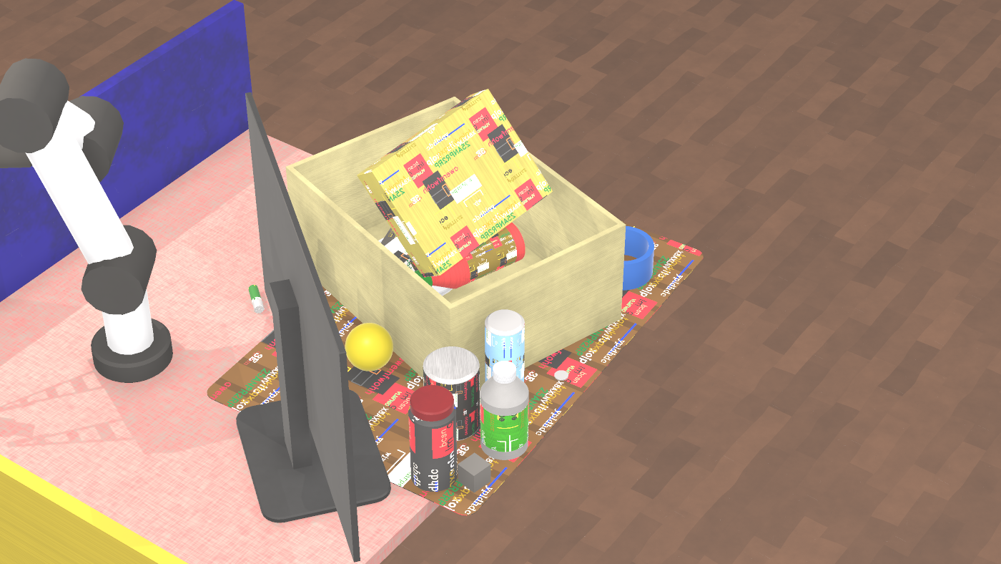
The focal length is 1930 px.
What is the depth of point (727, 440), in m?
3.466
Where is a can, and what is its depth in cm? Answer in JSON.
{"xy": [459, 381], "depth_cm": 250.7}
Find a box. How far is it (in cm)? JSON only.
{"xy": [455, 183], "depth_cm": 266.1}
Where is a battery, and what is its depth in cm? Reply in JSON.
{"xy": [256, 298], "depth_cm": 278.7}
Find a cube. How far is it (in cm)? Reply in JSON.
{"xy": [474, 472], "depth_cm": 248.6}
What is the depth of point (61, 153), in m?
2.461
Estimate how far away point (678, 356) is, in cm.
364.3
